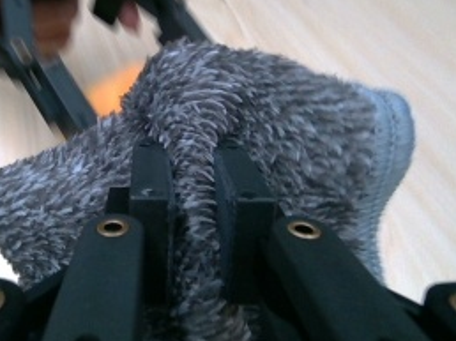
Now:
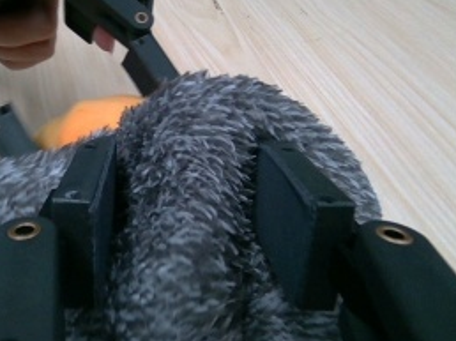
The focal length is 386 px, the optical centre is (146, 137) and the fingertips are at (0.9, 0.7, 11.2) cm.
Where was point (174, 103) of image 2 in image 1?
[161, 76]
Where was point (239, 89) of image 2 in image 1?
[221, 53]
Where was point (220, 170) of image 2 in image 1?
[214, 134]
